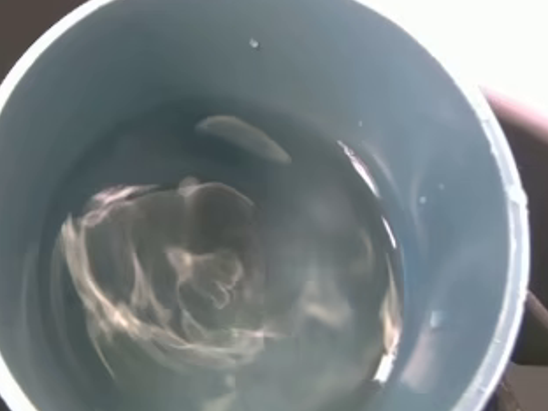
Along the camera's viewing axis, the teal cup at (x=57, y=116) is 9.7 cm out.
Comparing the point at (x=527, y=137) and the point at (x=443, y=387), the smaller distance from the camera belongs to the point at (x=443, y=387).
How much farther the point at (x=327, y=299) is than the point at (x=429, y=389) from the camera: 4.0 cm.
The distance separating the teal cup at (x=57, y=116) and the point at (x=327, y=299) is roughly 7.1 cm.
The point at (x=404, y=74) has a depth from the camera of 9.9 cm.
